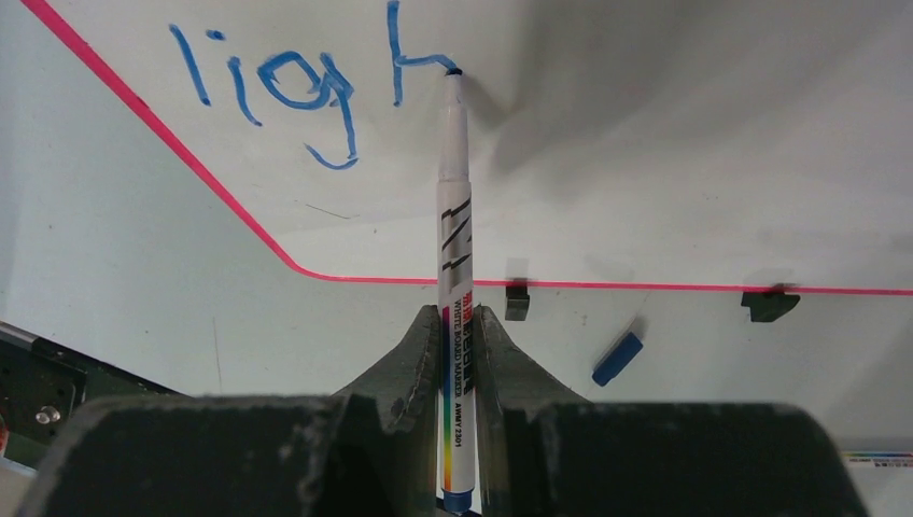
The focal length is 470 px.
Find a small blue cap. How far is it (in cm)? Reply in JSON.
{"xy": [629, 347], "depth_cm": 30.6}
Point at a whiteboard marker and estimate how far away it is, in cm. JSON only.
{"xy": [454, 201], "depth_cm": 12.9}
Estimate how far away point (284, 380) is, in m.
0.336
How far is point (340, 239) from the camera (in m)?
0.236
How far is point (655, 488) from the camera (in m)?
0.030
